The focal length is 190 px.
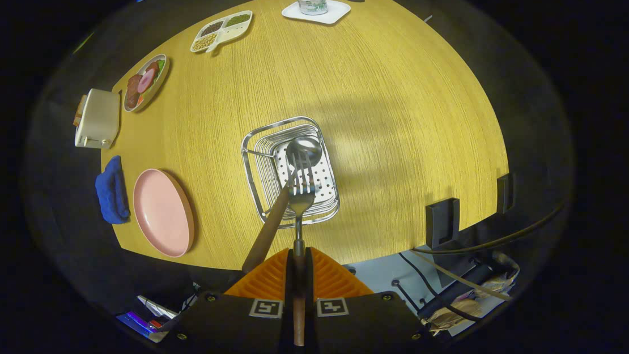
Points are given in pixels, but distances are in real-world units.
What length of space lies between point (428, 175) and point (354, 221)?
0.130 m

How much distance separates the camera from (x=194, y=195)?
0.908ft

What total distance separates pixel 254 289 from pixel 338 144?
215mm

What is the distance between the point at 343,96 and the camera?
24.5cm

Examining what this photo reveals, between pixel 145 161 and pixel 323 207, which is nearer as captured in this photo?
pixel 323 207

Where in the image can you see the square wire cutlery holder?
(287, 169)

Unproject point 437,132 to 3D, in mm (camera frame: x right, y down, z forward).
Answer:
(185, -76, 226)

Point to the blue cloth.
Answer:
[111,190]

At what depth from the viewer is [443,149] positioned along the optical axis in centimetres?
22.5

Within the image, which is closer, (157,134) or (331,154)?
(331,154)

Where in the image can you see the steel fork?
[301, 190]

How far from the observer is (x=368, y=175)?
240 mm

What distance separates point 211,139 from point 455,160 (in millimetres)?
392

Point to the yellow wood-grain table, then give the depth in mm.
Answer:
(388, 109), 237 mm

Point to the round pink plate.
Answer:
[162, 212]

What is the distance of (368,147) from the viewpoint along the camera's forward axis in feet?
0.789

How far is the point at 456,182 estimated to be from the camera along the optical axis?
0.221m

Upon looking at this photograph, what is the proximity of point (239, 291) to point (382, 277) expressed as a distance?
1165 mm

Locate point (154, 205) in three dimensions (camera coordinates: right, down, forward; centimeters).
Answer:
(-34.2, 7.2, 28.7)

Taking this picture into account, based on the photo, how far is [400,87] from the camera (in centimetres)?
23.3

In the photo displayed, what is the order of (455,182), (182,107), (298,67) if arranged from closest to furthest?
1. (455,182)
2. (298,67)
3. (182,107)

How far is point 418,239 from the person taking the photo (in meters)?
0.230
